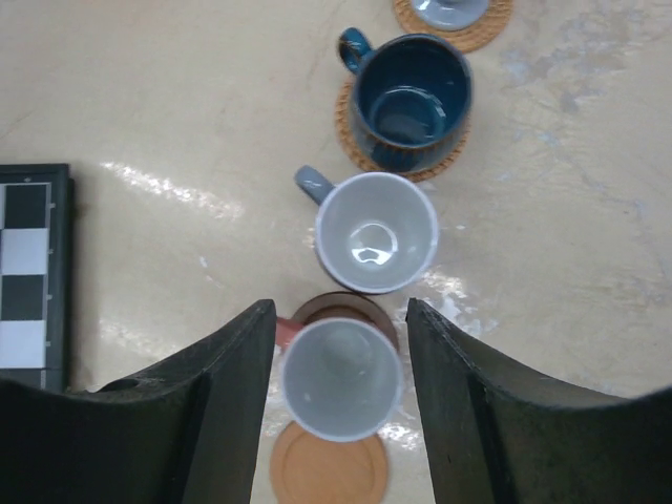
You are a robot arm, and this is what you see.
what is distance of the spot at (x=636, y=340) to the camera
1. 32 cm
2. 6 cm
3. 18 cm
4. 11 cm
1. 32 cm
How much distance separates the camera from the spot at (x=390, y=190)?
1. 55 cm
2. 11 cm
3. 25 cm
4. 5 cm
3. 25 cm
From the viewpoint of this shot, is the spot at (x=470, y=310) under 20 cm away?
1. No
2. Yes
1. No
